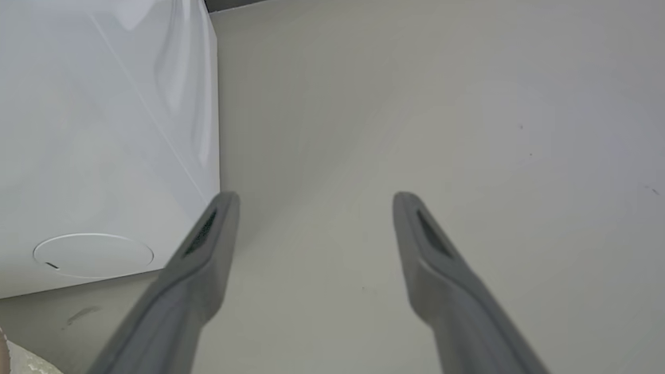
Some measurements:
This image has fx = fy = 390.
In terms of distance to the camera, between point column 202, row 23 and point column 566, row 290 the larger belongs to point column 202, row 23.
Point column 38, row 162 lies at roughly 28 cm from the camera.
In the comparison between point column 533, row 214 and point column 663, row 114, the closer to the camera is point column 533, row 214.
